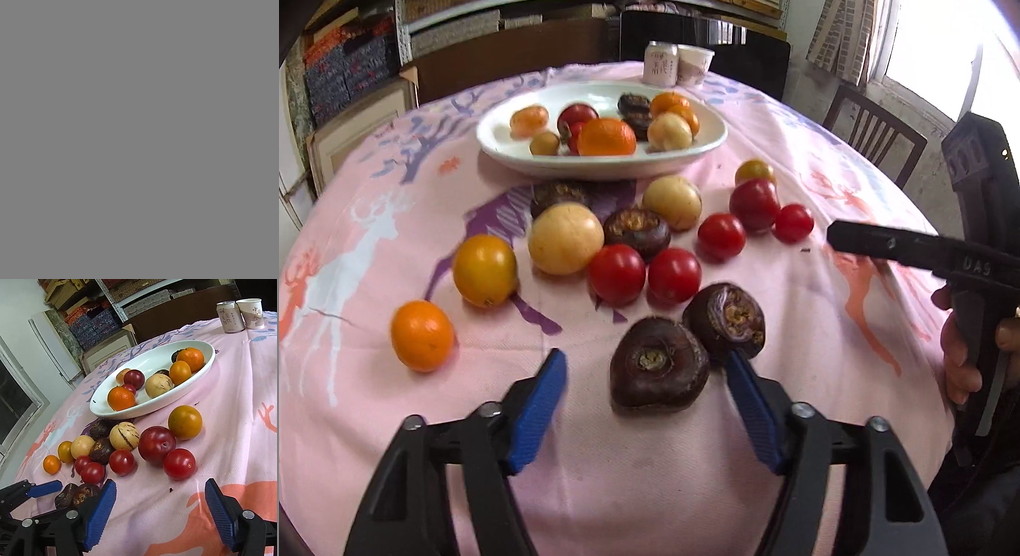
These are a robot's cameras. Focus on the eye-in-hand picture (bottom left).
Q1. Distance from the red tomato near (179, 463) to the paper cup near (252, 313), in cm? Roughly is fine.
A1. 43cm

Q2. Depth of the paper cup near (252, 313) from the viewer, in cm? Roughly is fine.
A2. 29cm

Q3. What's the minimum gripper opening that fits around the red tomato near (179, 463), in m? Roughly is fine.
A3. 0.03m

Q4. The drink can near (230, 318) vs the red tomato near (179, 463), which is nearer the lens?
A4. The red tomato

